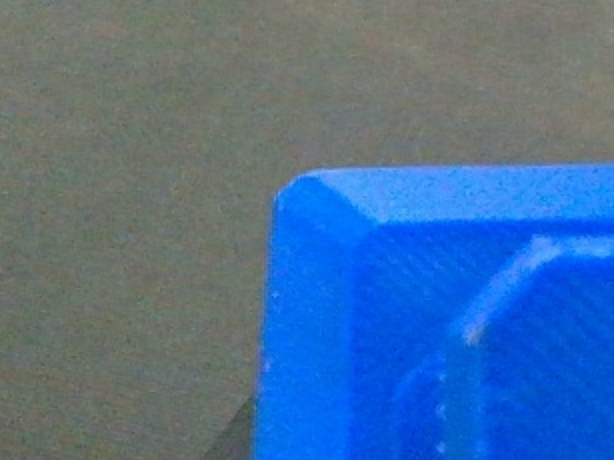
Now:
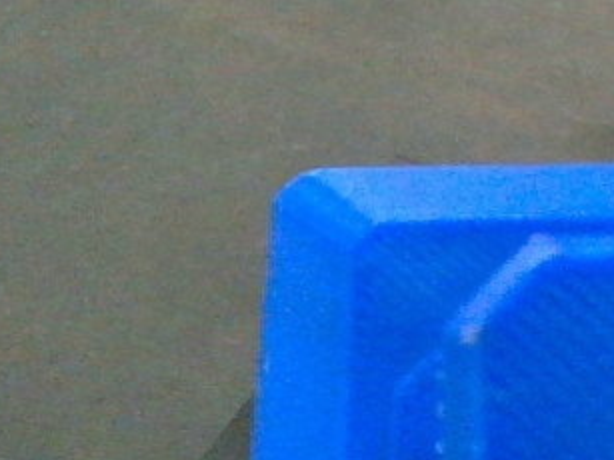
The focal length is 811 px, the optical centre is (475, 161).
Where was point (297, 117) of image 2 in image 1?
[436, 139]
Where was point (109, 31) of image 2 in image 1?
[251, 38]
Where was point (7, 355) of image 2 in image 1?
[158, 366]
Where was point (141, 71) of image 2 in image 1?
[283, 81]
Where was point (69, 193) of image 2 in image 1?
[216, 202]
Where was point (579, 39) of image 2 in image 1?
out of view
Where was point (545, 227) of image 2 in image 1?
on the gripper
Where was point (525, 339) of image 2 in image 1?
on the gripper
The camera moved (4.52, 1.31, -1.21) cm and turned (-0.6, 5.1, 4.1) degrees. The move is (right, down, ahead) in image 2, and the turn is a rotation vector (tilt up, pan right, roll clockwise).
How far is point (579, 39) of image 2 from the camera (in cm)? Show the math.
Same point in image 1: out of view, so can't triangulate
Estimated depth ~ 65.2 cm
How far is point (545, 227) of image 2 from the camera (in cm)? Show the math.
Same point in image 1: it moves with the camera, so can't triangulate
Estimated depth ~ 7.9 cm
